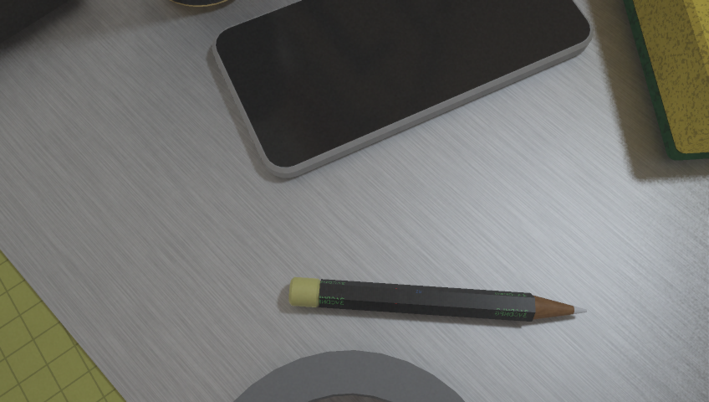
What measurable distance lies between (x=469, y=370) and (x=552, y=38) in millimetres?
146

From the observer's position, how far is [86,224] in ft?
0.753

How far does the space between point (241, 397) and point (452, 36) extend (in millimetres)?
170

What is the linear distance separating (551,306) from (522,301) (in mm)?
11

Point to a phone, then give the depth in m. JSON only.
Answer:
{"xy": [380, 67], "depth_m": 0.246}

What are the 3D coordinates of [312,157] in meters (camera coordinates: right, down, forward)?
(-0.017, -0.017, 0.232)

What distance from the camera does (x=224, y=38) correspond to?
25.0 centimetres

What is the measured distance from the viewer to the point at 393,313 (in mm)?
219

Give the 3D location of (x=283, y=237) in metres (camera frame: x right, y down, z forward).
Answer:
(-0.028, 0.014, 0.228)

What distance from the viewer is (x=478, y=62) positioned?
0.248 metres

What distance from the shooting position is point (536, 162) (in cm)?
24.1

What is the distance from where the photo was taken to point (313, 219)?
0.759 feet

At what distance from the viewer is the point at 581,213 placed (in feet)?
0.765

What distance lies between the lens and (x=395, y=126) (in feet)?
0.781

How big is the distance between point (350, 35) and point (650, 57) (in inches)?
5.12

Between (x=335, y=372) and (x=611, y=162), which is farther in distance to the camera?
(x=611, y=162)

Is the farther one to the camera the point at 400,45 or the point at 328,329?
the point at 400,45
